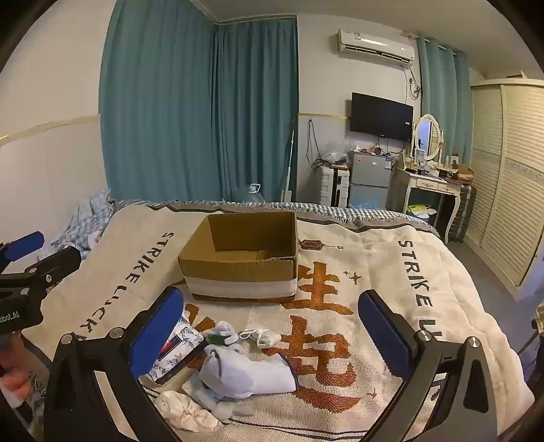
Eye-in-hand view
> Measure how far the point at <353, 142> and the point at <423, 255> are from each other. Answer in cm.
189.0
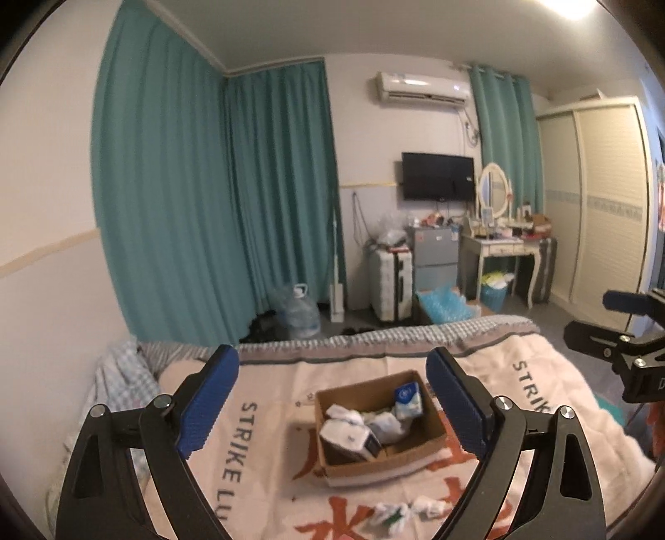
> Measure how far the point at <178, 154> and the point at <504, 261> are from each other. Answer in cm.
286.9
